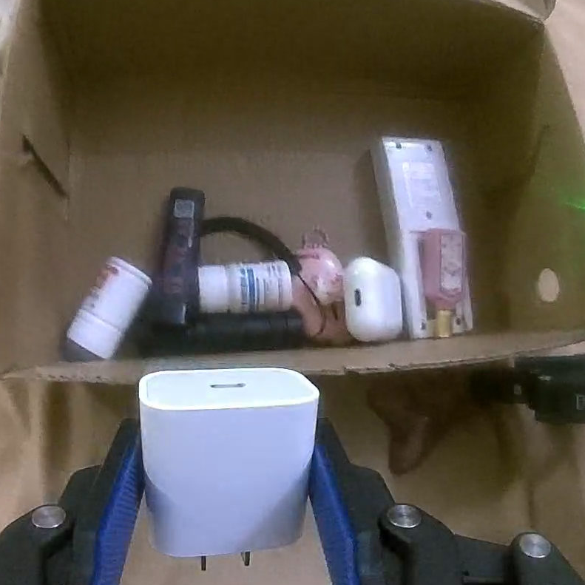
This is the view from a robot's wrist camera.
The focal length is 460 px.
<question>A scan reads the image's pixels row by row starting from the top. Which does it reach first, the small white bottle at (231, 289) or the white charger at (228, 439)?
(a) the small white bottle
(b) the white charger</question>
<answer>(a) the small white bottle</answer>
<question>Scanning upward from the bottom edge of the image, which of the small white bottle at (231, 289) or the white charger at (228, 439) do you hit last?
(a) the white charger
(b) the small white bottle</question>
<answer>(b) the small white bottle</answer>
